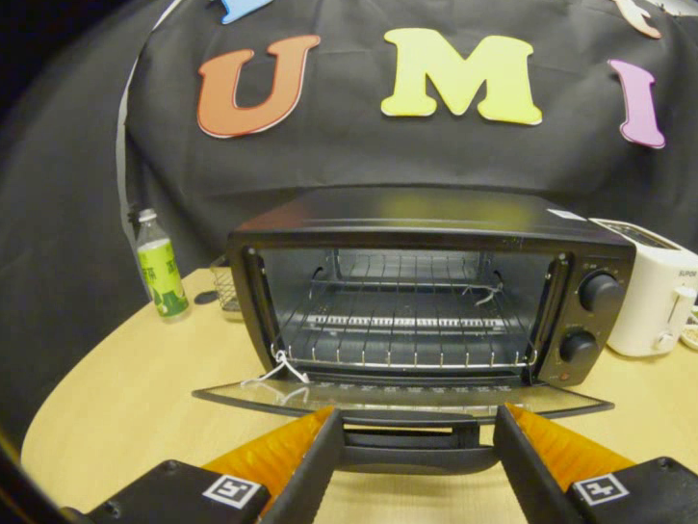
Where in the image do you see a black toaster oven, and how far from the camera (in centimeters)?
[422,288], 44.4 centimeters

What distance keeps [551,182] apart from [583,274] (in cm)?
48.6

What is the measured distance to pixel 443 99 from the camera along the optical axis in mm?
540

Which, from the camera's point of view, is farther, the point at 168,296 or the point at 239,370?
the point at 168,296

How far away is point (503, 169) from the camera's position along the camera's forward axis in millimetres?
553

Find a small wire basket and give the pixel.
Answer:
(225, 290)

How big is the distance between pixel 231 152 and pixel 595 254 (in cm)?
69.4

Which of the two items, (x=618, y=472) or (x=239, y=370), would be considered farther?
(x=239, y=370)

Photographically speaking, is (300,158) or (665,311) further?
(300,158)

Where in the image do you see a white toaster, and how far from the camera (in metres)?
[654,300], 0.223 metres

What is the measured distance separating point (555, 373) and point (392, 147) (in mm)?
538

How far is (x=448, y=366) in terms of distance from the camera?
0.273 metres

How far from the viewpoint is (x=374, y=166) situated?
0.596m

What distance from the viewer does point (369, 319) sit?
0.373 metres

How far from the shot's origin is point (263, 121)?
1.958ft

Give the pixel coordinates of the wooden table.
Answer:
(114,412)

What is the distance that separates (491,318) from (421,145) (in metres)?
0.420

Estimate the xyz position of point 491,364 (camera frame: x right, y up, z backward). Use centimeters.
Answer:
(13.7, -11.6, -26.6)

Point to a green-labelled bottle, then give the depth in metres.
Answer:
(162, 268), 0.419 metres

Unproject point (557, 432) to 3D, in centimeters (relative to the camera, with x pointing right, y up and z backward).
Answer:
(8.2, -8.0, -8.6)

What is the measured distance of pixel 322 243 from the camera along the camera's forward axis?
0.220m

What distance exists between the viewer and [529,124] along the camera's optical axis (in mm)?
517
